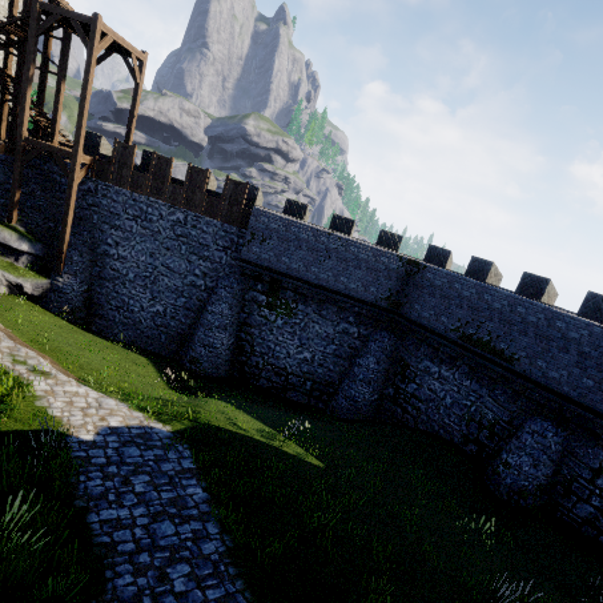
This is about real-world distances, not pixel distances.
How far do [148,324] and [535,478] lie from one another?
64.8 feet

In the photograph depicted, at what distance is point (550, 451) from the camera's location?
13.9m

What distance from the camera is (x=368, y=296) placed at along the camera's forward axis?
20731mm

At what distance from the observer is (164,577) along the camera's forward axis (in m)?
7.44

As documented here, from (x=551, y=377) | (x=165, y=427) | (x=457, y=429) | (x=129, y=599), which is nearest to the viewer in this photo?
(x=129, y=599)

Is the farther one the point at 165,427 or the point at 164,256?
the point at 164,256

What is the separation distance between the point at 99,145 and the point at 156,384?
16.6m

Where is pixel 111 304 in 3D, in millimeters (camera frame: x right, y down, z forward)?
(-10419, 256, 23896)

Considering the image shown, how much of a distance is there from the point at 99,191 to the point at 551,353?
2231 centimetres

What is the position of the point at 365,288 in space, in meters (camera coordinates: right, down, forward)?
(3.12, -0.57, 20.70)

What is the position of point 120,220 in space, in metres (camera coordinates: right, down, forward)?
(-9.40, -4.11, 23.12)

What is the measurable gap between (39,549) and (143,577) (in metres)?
1.78

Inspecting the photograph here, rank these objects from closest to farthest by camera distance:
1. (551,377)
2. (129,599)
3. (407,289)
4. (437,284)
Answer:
(129,599) < (551,377) < (437,284) < (407,289)

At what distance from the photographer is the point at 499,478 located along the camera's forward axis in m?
14.4

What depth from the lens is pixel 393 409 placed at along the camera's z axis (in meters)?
20.3

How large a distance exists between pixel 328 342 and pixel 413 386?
4.89 m

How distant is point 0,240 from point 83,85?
8487 millimetres

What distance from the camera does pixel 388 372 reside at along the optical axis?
68.5 ft

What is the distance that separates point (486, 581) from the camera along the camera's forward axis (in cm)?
952

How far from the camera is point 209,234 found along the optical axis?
73.3ft

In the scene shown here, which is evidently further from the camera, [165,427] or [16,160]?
[16,160]

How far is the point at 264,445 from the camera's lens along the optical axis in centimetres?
1303

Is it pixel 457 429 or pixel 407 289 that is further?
pixel 407 289
